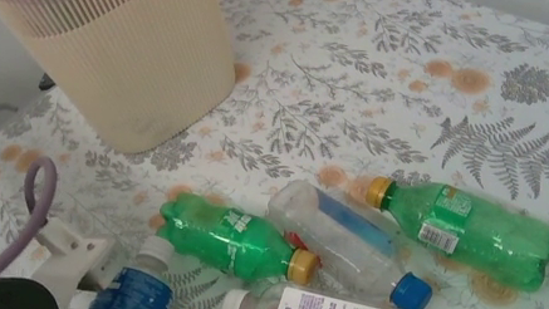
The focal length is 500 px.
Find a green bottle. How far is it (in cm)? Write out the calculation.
Location: (509, 245)
Edge pixels: (446, 254), (475, 196)
Size in pixels = √((475 − 446)² + (254 − 196)²) = 65 px
Real size ≈ 5.4 cm
Distance = focal length × real size / size in pixels = 500 × 5.4 / 65 = 41.5 cm
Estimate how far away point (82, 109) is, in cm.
55.7
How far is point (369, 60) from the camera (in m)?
0.631
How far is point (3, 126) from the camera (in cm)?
73.0
